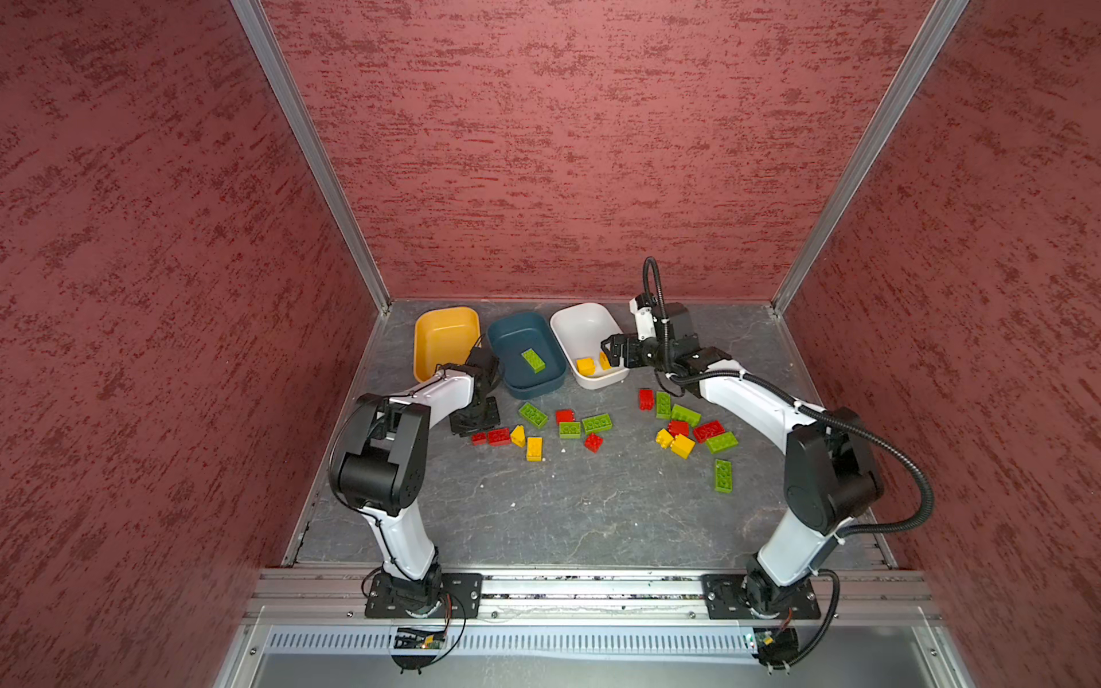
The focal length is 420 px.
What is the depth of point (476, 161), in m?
0.93
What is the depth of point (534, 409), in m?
0.99
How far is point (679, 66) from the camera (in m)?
0.79
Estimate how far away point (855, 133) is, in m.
0.90
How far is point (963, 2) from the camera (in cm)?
70.1
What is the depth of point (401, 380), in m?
1.06
